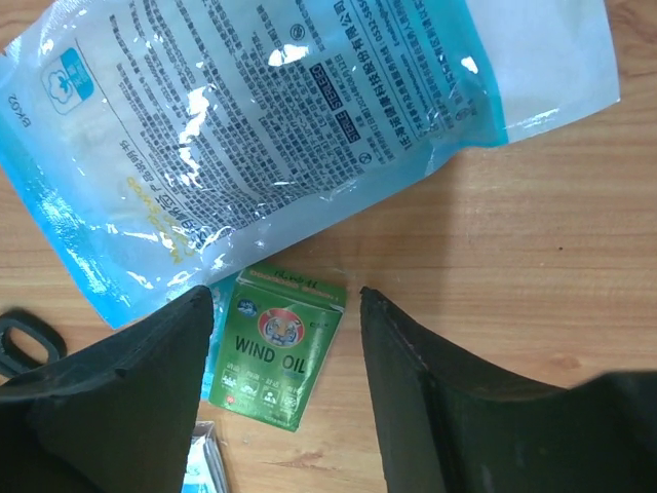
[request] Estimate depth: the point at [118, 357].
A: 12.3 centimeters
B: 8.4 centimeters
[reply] B
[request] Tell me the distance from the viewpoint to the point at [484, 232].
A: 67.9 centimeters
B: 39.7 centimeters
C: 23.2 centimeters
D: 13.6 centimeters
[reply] D
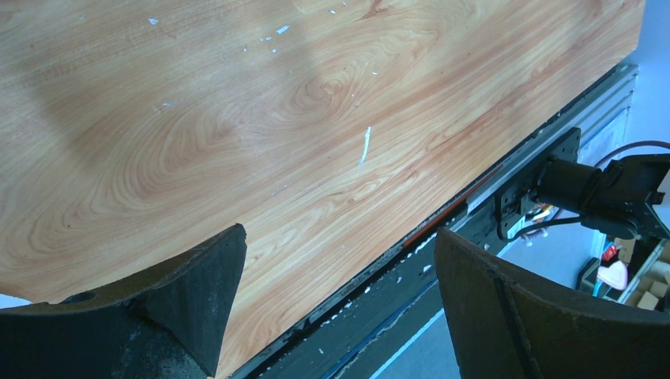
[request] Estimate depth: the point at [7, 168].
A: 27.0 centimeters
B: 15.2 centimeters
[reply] B
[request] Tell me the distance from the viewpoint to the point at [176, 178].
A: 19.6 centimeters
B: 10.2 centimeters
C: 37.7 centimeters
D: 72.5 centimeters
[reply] A
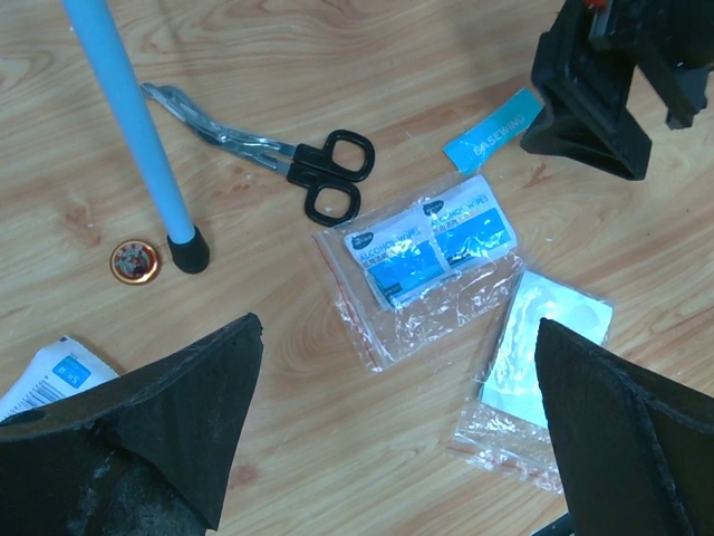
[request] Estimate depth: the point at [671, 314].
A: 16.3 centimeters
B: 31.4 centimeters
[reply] B
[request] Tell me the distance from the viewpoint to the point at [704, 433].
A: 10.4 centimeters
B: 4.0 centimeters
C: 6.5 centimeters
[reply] C
